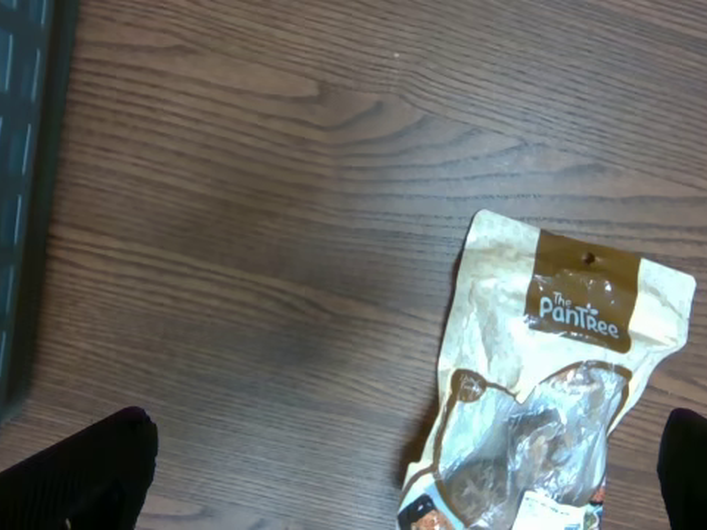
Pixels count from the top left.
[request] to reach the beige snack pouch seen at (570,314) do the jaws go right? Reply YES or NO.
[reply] YES.
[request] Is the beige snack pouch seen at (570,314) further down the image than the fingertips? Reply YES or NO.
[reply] NO.
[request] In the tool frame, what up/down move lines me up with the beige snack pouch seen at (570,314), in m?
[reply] Down: 0.081 metres.
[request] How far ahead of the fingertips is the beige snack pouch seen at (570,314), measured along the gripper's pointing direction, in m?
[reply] 0.177 metres.
